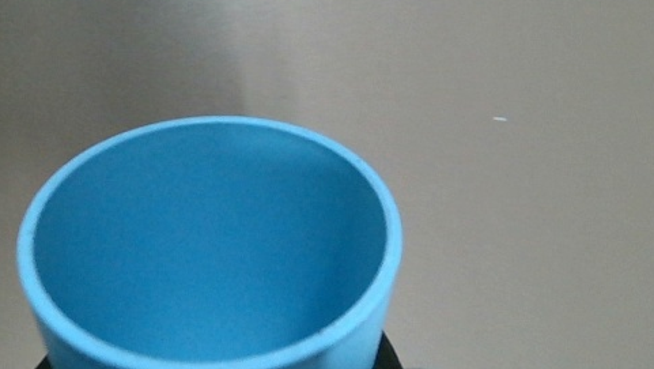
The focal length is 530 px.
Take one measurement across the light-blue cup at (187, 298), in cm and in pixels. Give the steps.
Physical size ≈ 7.0 cm
Opposite edges: (27, 298), (389, 298)
Apparent size = 389 − 27 = 362 px
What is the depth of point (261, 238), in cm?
15.7
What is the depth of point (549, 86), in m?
0.254
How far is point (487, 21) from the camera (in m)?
0.252
